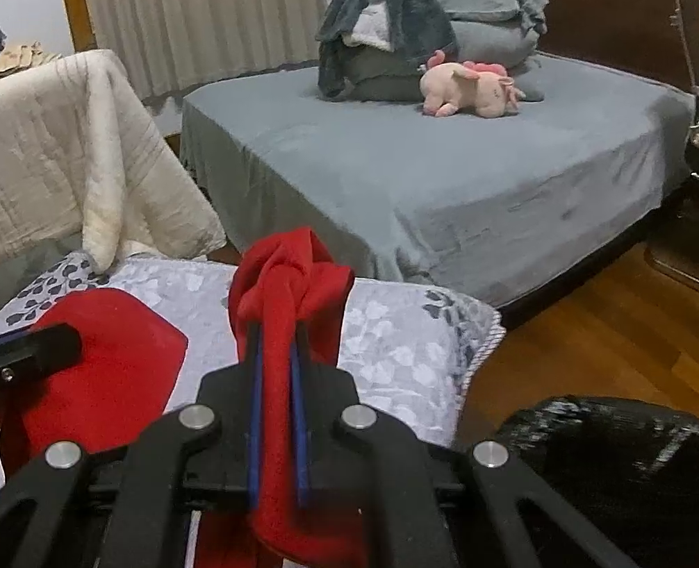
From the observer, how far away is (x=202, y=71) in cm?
220.9

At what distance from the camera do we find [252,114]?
137.1cm

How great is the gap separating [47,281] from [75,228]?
0.110 meters

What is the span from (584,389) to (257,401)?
3.437ft

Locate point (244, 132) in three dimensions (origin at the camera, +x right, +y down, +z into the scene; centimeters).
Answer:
(-31.9, -47.2, 123.9)

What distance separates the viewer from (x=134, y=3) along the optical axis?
1.767 m

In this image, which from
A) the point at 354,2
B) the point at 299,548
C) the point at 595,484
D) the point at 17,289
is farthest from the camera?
the point at 17,289

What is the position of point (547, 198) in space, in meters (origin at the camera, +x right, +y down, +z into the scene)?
(0.457, -0.176, 0.882)

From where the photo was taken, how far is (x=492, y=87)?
1069 mm

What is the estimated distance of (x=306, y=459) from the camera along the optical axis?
76mm

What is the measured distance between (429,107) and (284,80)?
963mm

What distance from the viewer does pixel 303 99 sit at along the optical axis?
1.489 meters

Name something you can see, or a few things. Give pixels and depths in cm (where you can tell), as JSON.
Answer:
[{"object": "wooden floor", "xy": [585, 346], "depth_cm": 101.5}, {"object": "grey bed", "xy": [447, 164], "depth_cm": 83.5}, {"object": "black trash bag", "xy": [642, 478]}, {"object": "pink plush toy", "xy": [471, 93], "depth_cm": 110.2}]

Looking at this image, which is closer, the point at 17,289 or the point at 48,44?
the point at 17,289

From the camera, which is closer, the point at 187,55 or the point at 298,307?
the point at 298,307

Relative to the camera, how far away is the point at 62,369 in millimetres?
148

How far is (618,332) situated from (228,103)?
1617 mm

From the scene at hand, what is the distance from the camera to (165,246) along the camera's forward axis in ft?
2.242
